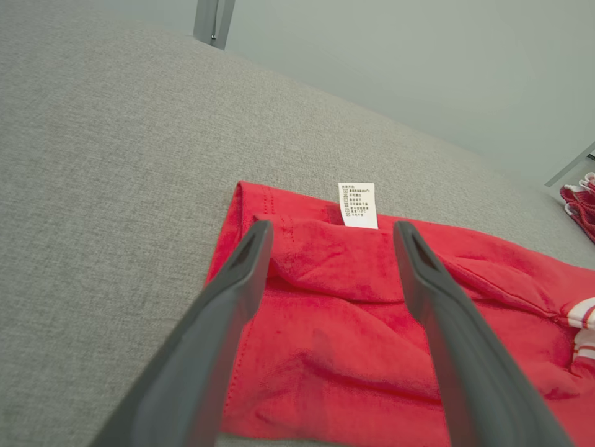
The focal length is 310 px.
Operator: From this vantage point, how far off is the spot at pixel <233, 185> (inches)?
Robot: 7.7 in
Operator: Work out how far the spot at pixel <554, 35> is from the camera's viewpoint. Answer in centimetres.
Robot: 51.9 cm
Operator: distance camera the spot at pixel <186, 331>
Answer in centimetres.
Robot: 6.6 cm
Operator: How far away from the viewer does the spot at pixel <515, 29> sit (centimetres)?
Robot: 52.2 cm
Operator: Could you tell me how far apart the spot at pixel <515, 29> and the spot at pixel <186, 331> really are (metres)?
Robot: 0.756 m
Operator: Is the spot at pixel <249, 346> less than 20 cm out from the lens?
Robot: yes
